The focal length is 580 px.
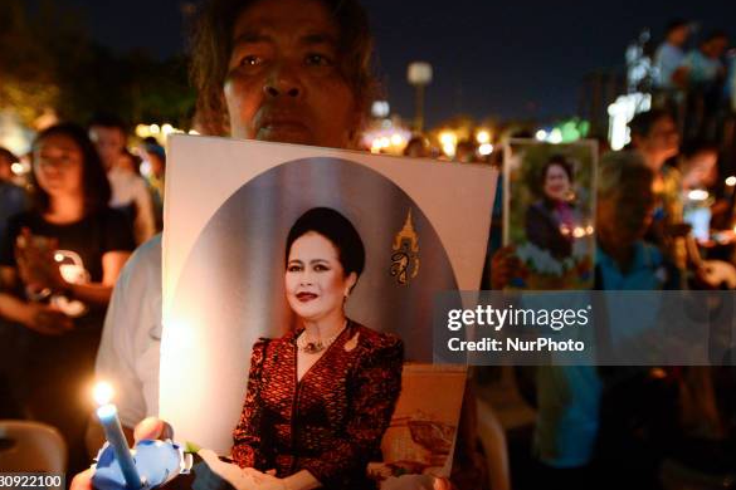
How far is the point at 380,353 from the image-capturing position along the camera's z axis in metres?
0.88

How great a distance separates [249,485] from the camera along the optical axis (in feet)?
2.70

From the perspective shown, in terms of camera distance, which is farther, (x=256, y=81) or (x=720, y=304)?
(x=720, y=304)

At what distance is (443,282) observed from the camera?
2.98 feet

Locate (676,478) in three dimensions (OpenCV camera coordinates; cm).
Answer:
(130, 99, 248)

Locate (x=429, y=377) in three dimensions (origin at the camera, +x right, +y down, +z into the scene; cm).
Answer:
(9, 20, 89)

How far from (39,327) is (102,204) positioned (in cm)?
56

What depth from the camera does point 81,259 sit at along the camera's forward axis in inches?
90.3

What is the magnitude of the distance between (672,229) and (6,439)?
9.32 feet

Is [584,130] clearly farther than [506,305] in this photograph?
Yes

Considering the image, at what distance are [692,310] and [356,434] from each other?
6.13 feet

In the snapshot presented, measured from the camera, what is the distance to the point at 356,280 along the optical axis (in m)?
0.88

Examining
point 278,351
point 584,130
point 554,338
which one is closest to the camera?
point 278,351

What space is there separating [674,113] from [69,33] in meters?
27.3

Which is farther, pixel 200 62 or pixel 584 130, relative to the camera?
pixel 584 130

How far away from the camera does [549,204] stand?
2454 mm

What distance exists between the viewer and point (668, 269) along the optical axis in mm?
2367

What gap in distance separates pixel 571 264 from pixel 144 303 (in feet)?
5.63

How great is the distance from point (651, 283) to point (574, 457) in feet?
2.49

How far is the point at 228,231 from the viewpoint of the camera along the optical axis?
836 millimetres

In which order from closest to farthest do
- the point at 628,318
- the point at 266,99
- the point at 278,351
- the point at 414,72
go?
the point at 278,351, the point at 266,99, the point at 628,318, the point at 414,72

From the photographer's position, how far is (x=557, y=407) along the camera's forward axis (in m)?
2.34

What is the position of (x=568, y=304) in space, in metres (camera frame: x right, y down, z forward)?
(0.64, 0.19, 1.88)
